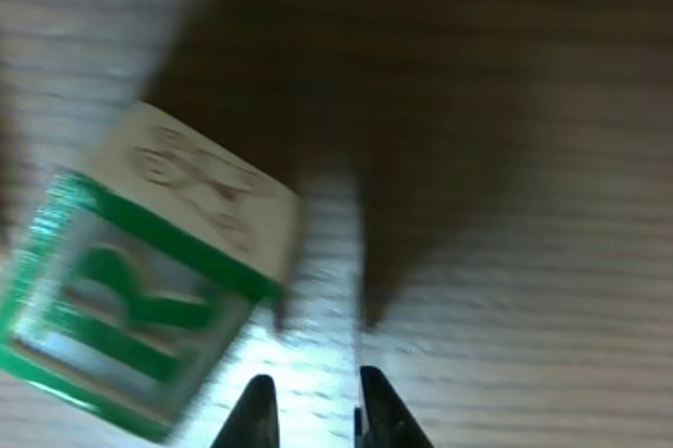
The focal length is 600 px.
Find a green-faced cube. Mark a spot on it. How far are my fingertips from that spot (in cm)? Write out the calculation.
Where the fingertips would meet: at (300, 425), depth ≈ 9.5 cm
Green-faced cube: at (150, 262), depth ≈ 7.0 cm
Forward = object depth − fingertip depth = 7.0 − 9.5 = -2.5 cm
Right of the fingertips ≈ -1.8 cm
Down from the fingertips ≈ -2.8 cm
Straight-line distance = √(forward² + right² + down²) = √((-2.5)² + (-1.8)² + (-2.8)²) = 4.2 cm
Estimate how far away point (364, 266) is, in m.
0.102
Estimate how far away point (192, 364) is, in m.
0.073
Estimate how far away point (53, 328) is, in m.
0.071
